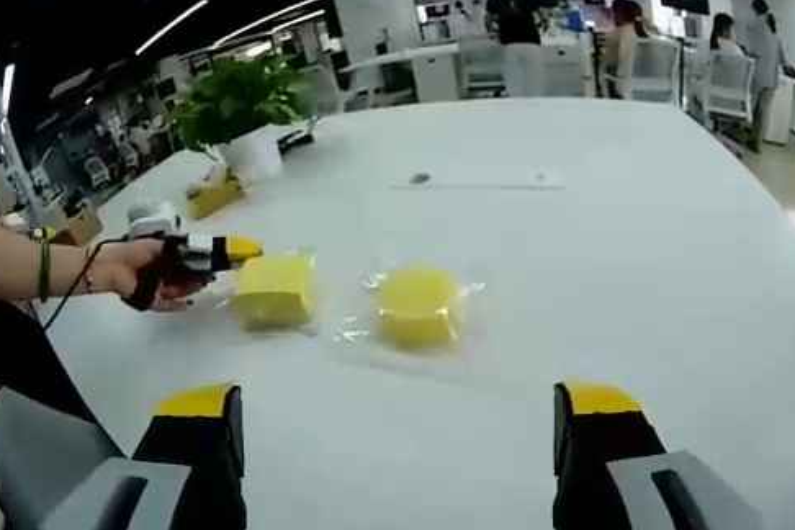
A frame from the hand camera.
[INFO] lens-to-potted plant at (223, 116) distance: 26.7 inches
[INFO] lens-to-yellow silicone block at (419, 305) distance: 12.3 inches
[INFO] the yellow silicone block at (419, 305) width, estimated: 3.0 inches
